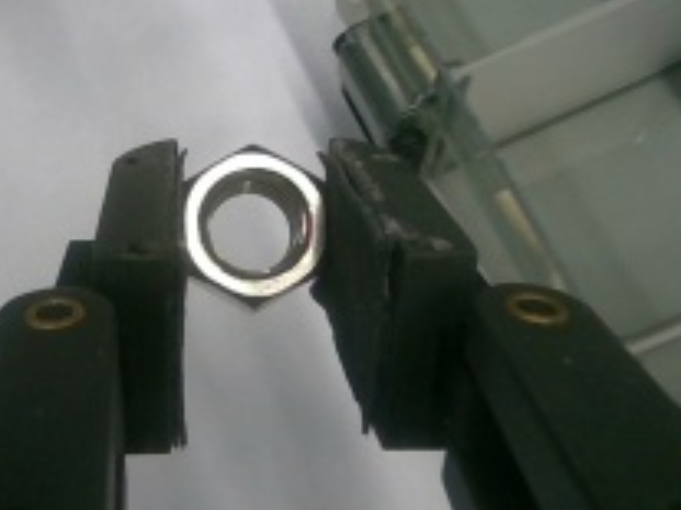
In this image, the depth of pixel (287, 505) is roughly 14.1 cm.
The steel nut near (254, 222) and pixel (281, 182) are 6.3 cm apart.
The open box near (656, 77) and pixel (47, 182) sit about 13.5 cm from each other.
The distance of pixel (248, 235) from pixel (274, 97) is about 3.4 cm.
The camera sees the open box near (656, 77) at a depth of 16.3 cm.
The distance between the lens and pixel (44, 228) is 15.6 cm.
